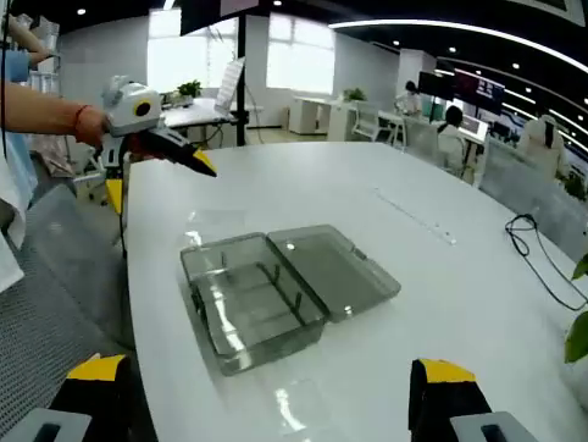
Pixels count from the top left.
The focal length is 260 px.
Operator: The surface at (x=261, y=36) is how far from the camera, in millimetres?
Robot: Approx. 4250 mm.
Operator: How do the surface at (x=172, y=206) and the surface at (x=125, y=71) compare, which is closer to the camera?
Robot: The surface at (x=172, y=206).
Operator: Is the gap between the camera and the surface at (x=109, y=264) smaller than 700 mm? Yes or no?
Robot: Yes.
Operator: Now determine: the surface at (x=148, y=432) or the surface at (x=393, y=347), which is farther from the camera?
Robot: The surface at (x=393, y=347).
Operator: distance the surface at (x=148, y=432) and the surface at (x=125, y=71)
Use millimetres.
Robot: Approx. 5316 mm.
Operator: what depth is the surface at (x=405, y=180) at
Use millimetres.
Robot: Approx. 794 mm.
